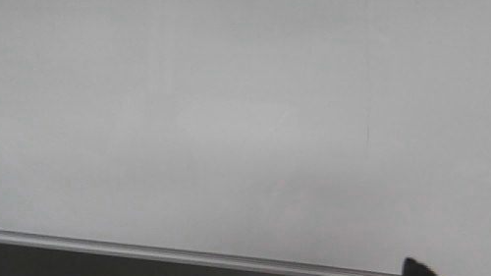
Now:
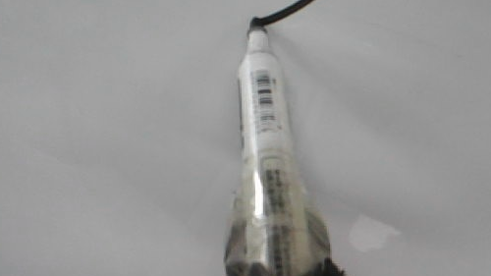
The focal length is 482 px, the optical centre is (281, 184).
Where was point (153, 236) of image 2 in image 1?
[13, 81]
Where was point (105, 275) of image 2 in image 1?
out of view
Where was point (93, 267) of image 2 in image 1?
out of view
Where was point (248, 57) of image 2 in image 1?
out of view
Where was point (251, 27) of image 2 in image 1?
out of view
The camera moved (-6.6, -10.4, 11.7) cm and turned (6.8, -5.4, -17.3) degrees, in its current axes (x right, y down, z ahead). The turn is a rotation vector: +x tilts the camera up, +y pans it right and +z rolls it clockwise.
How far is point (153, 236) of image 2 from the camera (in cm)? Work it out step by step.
Match in image 1: (13, 81)
Lens distortion: small
Without the rotation = (13, 81) rotated by (-6.8, 5.4, 17.3) degrees = (106, 79)
Disparity in y = 79 − 236 = -157 px
Pixels from centre = 79 − 184 = -105 px
Depth = (focal length × move down − pixels from centre × move ahead) / disparity = (482 × (-10.4) − (-105) × 11.7) / (-157) = (-5012.8 − (-1228.5)) / (-157) = -3784.3 / (-157) = 24.1 cm
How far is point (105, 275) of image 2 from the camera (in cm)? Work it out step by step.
Match in image 1: out of view, so can't triangulate
Depth ≈ 27.6 cm
